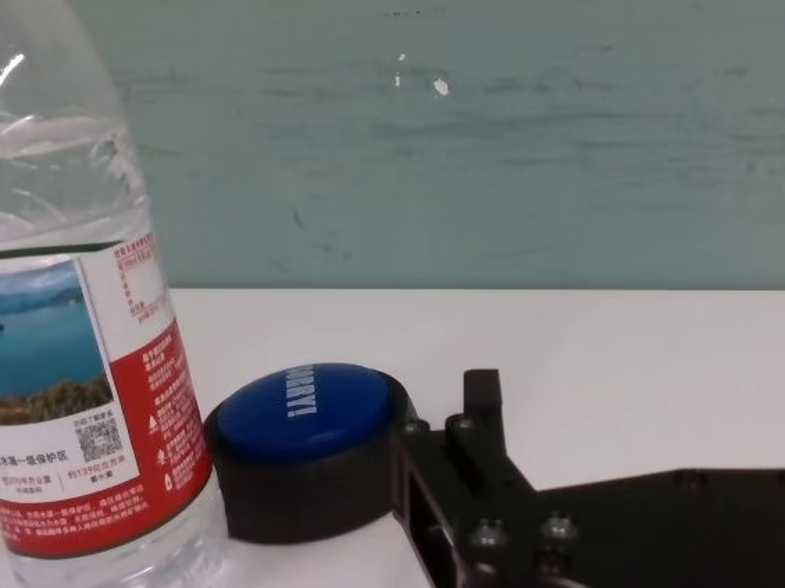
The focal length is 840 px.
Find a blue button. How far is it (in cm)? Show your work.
Position in the image: (303, 413)
Endpoints: (220, 430), (388, 396)
Apparent size = sqrt((388 - 220)**2 + (430 - 396)**2) = 171 px
True size ~ 6.2 cm
Distance from the camera = focal length * true size / apparent size = 840 * 6.2 / 171 = 30.5 cm
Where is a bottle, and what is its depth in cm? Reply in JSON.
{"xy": [113, 503], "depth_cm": 23.8}
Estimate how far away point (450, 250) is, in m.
0.519
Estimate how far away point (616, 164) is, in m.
0.473
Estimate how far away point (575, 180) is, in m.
0.482
